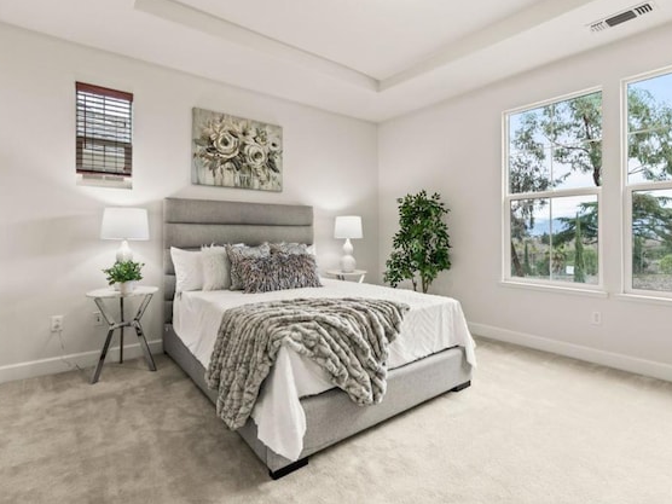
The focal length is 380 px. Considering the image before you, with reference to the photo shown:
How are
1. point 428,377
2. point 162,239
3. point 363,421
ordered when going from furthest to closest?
point 162,239, point 428,377, point 363,421

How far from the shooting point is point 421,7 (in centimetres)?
296

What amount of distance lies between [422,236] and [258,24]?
2.64 metres

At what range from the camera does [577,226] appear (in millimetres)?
3501

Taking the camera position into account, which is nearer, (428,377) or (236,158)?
(428,377)

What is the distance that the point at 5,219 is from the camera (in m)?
2.87

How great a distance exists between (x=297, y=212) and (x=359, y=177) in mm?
1231

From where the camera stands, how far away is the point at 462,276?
4.33 m

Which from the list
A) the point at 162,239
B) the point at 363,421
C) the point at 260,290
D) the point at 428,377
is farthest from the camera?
the point at 162,239

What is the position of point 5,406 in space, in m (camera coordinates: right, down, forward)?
(-2.14, 1.00, 2.45)

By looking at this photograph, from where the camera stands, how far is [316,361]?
1862 millimetres

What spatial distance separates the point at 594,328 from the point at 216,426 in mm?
3172

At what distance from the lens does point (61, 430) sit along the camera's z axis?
7.08 feet

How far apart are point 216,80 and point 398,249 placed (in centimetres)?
292

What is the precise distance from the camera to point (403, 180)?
502cm

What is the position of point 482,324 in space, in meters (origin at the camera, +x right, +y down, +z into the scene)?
(1.62, 0.80, 4.16)

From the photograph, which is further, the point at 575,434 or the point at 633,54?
the point at 633,54

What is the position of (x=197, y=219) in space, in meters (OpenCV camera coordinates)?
(-1.34, -0.31, 3.65)

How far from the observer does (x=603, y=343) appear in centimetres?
325

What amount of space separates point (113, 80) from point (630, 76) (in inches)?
172

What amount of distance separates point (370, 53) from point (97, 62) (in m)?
2.43

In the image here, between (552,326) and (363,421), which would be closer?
(363,421)

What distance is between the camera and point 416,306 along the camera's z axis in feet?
8.32
